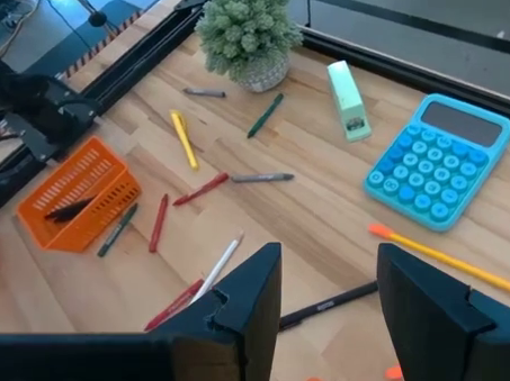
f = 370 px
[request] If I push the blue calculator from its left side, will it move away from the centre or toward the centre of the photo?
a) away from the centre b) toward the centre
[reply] a) away from the centre
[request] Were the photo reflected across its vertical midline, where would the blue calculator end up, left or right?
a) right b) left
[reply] b) left
